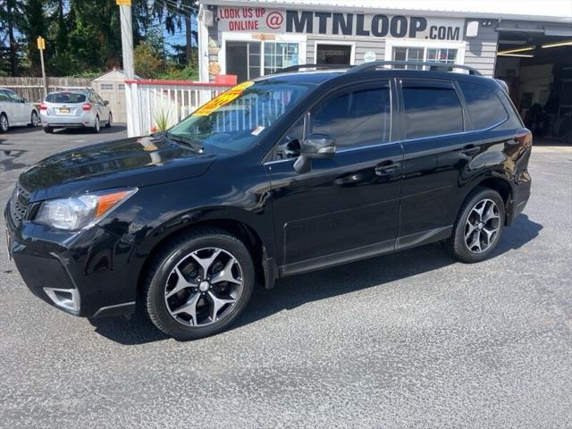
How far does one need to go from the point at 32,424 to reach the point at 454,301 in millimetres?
3135

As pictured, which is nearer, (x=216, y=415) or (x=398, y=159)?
(x=216, y=415)

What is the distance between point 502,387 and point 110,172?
278cm

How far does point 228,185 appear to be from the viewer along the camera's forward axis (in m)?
3.20

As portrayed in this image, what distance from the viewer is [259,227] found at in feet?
11.0

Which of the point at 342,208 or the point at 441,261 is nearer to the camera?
the point at 342,208

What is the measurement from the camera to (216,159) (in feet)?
10.7

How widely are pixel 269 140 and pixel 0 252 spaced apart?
126 inches

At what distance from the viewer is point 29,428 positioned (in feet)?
8.00

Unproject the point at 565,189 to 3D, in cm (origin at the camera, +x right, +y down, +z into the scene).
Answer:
(507, -46, 865)

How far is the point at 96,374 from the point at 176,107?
23.2 ft

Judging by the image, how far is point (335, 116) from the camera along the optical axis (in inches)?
148

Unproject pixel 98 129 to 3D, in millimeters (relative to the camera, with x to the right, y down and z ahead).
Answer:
(-6953, -3169, 17703)

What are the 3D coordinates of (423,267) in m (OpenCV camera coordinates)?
(1.35, 0.52, 4.70)

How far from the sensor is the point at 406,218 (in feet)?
13.4

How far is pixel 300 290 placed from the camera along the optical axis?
163 inches

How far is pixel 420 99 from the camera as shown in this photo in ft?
13.9

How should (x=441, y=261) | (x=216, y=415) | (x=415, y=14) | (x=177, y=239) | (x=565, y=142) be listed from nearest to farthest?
(x=216, y=415) → (x=177, y=239) → (x=441, y=261) → (x=415, y=14) → (x=565, y=142)

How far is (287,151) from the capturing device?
347 cm

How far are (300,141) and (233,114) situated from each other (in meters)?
0.82

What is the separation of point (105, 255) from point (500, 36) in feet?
50.3

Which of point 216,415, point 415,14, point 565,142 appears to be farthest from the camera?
point 565,142

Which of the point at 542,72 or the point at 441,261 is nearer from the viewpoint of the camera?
the point at 441,261
